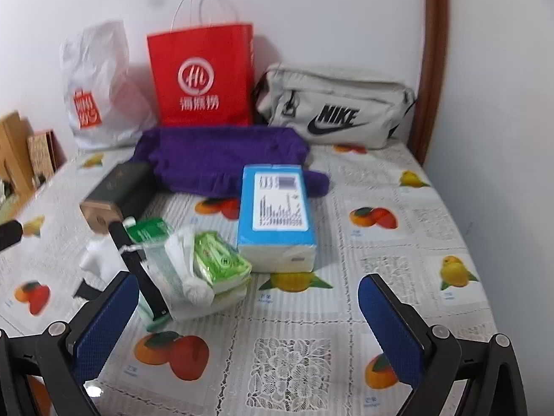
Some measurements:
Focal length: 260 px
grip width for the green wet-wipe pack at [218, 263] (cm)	6.6
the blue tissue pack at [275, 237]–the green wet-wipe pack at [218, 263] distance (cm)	6.9
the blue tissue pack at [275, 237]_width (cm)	8.6
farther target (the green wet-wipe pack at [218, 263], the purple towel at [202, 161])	purple towel
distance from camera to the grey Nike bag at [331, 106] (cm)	52.2
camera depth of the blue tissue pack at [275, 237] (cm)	28.4
